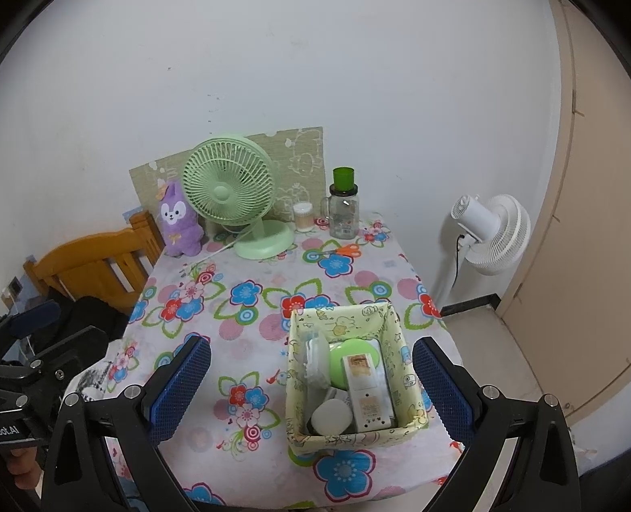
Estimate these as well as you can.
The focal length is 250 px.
Q: Tell me how far into the scene pixel (241,413) sits, measured from the camera. A rough figure will do.
A: 32 cm
Q: Seen from the camera, which is farther off, the white floor fan at pixel (493,237) or pixel (374,338)?
A: The white floor fan at pixel (493,237)
Q: Camera distance of pixel (445,186)? A rough figure will do.
A: 77 cm
Q: How distant is the white floor fan at pixel (493,237) from pixel (445,186)? A rough figure will do.
A: 24 cm
Q: In this photo, does pixel (125,131) lie less than 40 cm from the point the shot was taken from?
A: No
Q: In terms of distance to the camera, which is greater: pixel (164,116) or pixel (482,123)?
A: Pixel (482,123)
Q: i need the depth for pixel (498,261)
A rough figure will do.
A: 61 cm
Q: I'd like to know the distance between pixel (482,123) and pixel (498,261). A rough figure will do.
A: 47 cm
